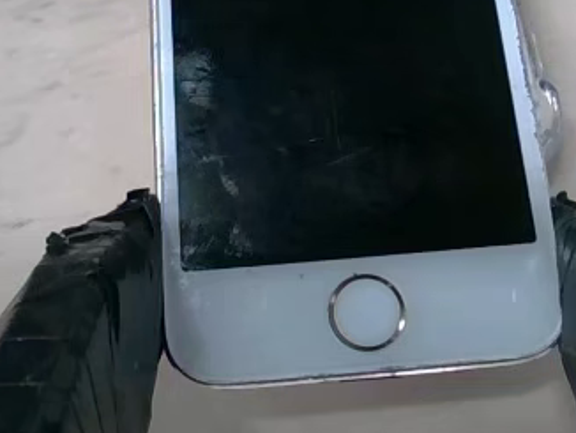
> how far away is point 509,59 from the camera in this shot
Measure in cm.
10.2 centimetres.
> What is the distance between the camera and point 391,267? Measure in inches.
3.8 inches.
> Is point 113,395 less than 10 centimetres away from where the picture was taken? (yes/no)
Yes.
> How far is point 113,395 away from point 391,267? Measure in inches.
1.6 inches.
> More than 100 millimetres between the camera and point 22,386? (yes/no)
No.
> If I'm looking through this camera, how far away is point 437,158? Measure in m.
0.099 metres.
